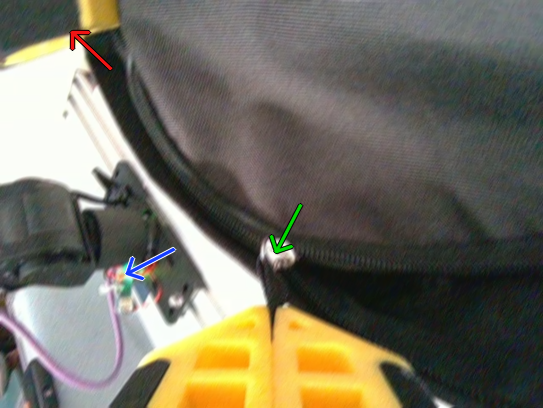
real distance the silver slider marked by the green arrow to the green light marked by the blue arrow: 29.4 centimeters
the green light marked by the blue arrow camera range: 35.4 centimeters
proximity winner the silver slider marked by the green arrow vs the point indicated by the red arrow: the silver slider marked by the green arrow
